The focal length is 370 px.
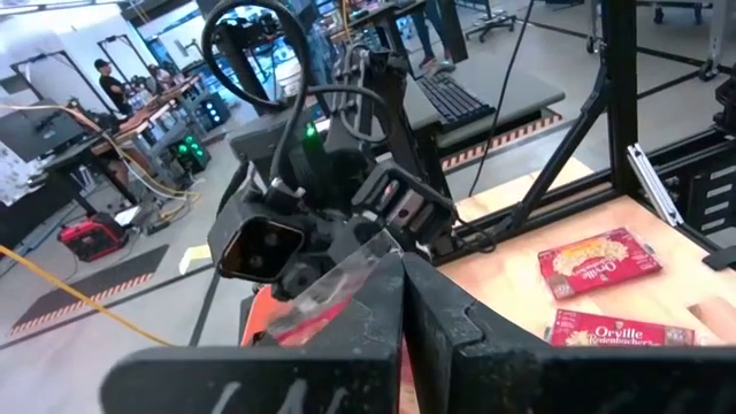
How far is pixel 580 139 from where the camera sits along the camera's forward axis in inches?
24.97

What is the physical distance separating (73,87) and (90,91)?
15.8 cm

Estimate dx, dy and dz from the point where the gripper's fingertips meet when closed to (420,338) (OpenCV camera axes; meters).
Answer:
(0.001, 0.009, -0.027)

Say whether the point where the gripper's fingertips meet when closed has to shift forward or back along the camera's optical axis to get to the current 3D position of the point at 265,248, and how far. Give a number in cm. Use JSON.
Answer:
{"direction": "forward", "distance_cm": 12.7}

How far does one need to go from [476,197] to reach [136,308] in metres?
2.792

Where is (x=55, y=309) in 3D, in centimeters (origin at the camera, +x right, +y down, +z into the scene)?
(-271.0, 85.4, 316.7)

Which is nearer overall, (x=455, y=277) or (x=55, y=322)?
(x=455, y=277)

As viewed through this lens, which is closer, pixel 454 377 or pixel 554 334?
pixel 454 377

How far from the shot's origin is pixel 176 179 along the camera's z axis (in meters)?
4.441

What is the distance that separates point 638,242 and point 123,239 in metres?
4.323

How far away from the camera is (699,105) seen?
2.185m

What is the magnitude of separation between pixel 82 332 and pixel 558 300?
332.8cm

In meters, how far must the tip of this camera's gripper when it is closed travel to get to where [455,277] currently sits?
0.622

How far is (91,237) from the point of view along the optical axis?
142.78 inches

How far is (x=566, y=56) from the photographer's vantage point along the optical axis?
341.5 centimetres

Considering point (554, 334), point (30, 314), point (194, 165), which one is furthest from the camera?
point (194, 165)

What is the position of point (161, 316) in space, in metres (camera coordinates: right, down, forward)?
(-1.410, 0.716, 2.490)

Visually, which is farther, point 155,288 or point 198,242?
point 198,242

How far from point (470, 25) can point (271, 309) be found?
500.8 cm

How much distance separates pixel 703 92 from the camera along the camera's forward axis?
7.433 feet

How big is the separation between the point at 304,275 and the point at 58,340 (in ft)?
11.582

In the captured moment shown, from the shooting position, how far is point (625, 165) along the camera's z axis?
0.666 meters

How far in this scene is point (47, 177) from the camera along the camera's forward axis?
3.623 meters

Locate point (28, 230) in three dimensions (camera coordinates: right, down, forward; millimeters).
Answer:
(-4125, 240, 4434)

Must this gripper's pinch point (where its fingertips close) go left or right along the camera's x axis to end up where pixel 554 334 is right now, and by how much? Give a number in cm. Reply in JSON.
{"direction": "right", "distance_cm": 25.5}

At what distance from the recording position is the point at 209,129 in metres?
5.568

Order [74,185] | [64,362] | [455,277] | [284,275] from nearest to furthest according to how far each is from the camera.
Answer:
[284,275], [455,277], [64,362], [74,185]
